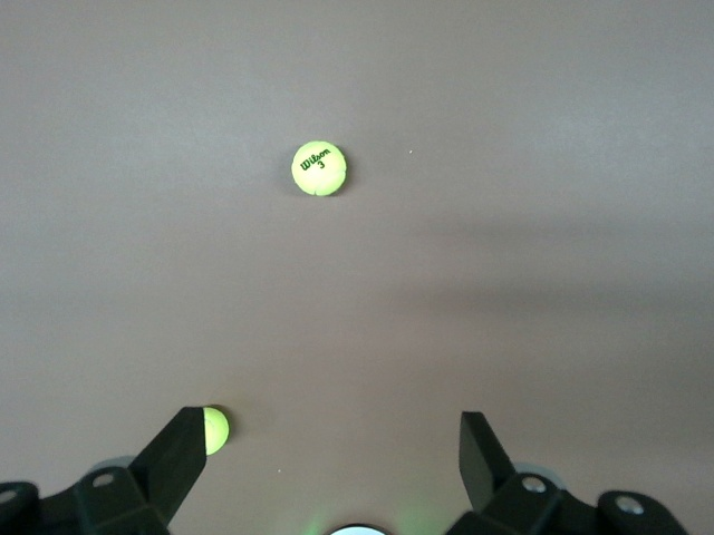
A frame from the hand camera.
Query: How far does the hand need to go straight ahead to be even with the ball @ column 318, row 162?
a. 26.4cm b. 54.0cm c. 37.8cm
Result: c
Query: On which side, left or right, of the fingers is the ball @ column 318, row 162?
a. left b. right
Result: a
